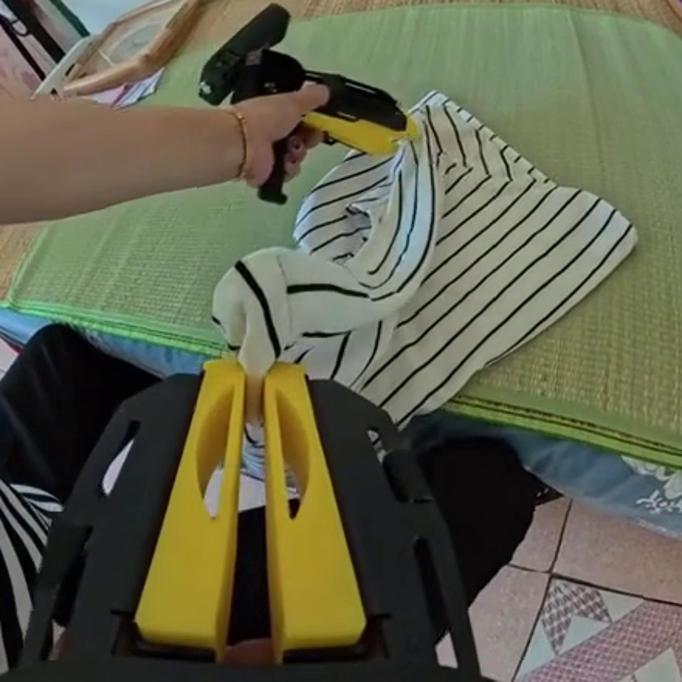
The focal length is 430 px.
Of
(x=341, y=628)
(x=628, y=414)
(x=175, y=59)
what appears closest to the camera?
(x=341, y=628)

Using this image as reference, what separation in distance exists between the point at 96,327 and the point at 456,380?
494mm

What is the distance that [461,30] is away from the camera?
2.111 feet

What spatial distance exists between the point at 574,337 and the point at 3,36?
2123 mm

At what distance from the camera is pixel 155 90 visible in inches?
33.08

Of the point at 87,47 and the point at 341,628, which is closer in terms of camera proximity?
the point at 341,628

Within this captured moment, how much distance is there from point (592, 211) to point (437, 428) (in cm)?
29.2

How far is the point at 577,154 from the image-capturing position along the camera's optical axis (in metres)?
0.481

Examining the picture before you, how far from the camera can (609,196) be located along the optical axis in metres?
0.446

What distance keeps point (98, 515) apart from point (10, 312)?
87.2cm

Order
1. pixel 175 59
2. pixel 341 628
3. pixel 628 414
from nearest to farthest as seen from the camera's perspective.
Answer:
pixel 341 628, pixel 628 414, pixel 175 59

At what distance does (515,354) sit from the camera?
0.406 meters

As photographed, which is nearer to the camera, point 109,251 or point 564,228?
point 564,228

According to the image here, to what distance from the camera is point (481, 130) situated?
522mm

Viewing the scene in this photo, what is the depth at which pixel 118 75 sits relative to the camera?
34.85 inches

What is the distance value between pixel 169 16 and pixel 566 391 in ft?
4.149

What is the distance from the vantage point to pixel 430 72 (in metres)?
0.612

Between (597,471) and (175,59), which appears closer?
(597,471)

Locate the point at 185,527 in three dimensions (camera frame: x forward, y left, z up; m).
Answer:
(0.067, 0.026, -0.032)

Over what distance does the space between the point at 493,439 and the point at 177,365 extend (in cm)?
39.2

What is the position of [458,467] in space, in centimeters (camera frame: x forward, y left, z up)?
(38.8, -11.1, -11.3)

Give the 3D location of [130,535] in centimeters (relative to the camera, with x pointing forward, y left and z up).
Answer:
(6.3, 3.5, -3.3)

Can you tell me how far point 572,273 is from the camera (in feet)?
1.378
